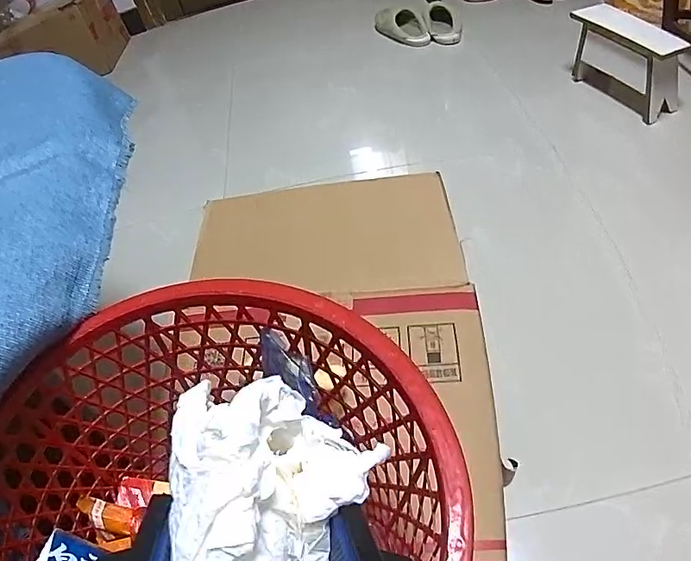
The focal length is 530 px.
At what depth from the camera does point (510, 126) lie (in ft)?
4.206

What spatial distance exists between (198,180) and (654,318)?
109.0 cm

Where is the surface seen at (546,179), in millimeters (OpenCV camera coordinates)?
(456, -237, 1130)

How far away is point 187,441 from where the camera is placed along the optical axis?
0.358 feet

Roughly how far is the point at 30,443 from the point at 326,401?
15.8 centimetres

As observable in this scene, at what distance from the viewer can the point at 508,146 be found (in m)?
1.225

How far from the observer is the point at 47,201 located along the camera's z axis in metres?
0.258

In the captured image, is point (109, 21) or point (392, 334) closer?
point (392, 334)

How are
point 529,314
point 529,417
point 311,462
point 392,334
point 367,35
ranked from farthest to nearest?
point 367,35 → point 529,314 → point 529,417 → point 392,334 → point 311,462

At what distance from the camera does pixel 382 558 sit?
88 millimetres

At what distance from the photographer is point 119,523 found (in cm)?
24.2

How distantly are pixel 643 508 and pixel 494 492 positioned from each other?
53.3 cm

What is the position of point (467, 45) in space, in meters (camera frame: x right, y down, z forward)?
(0.426, -0.782, 1.612)

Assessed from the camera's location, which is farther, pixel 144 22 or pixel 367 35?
pixel 144 22

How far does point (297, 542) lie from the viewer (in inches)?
4.24

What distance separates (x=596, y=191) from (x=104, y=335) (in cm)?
110.5

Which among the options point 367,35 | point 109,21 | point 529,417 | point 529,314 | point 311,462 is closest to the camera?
point 311,462

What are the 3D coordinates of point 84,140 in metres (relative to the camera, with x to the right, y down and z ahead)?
(-0.162, -0.097, 0.305)

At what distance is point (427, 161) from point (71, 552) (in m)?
1.154

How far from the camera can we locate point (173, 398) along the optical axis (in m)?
0.291

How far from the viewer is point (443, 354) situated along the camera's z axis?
0.369m

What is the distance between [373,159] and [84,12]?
59.67 inches

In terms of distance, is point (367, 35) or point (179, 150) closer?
point (179, 150)
